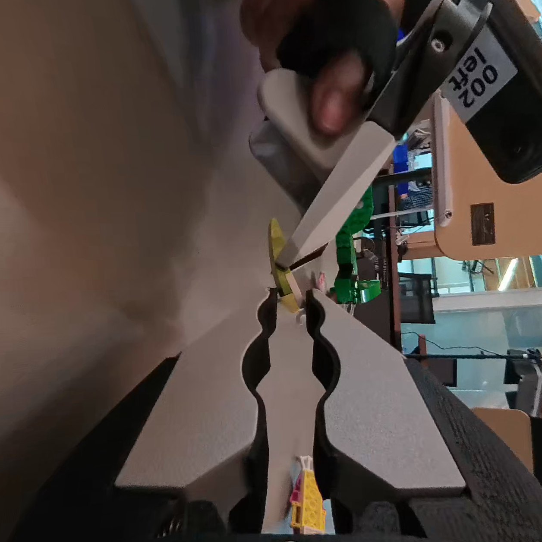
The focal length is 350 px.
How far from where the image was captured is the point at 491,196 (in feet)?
1.955

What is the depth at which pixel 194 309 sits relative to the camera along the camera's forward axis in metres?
0.153

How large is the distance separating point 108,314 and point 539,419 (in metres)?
1.715

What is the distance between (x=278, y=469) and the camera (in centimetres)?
22.1

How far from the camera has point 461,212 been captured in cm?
59.9

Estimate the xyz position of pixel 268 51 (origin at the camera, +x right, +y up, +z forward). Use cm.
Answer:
(0.1, 10.0, 18.5)

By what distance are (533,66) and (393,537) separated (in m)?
0.222

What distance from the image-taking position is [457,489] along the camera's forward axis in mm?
56

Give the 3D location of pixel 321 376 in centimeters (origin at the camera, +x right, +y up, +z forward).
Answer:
(1.7, -3.4, 10.4)

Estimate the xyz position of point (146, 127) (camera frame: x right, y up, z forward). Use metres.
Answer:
(-0.044, 0.050, 0.140)

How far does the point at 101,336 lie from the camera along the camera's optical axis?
106 mm

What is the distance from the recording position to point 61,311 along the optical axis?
0.096m

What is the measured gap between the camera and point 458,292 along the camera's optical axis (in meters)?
4.056

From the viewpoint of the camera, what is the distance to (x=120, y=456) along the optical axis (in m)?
0.067
